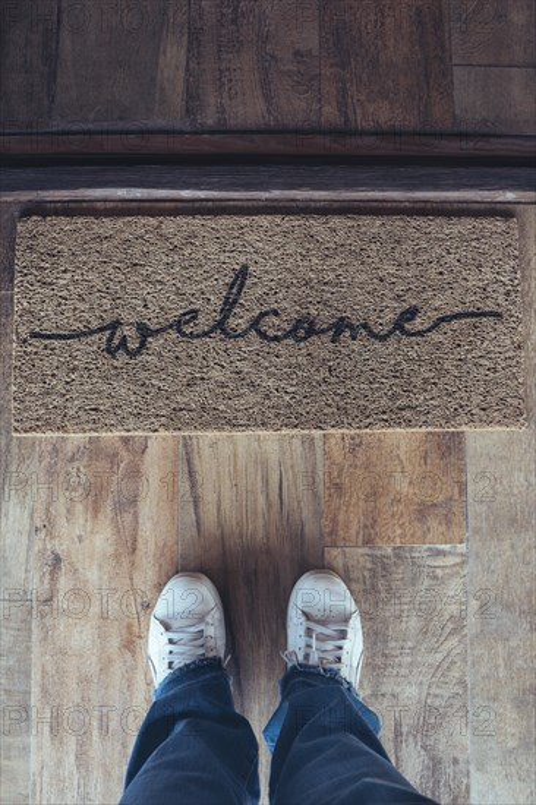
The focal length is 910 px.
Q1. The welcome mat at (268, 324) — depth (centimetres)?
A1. 131.4 cm.

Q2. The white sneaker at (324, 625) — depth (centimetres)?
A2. 128.3 cm.

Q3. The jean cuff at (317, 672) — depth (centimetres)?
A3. 125.8 cm.

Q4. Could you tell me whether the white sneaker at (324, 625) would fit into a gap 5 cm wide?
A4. No.

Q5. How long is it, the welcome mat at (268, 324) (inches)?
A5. 28.5 in.

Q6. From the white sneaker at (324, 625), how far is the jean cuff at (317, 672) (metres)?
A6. 0.065 m.

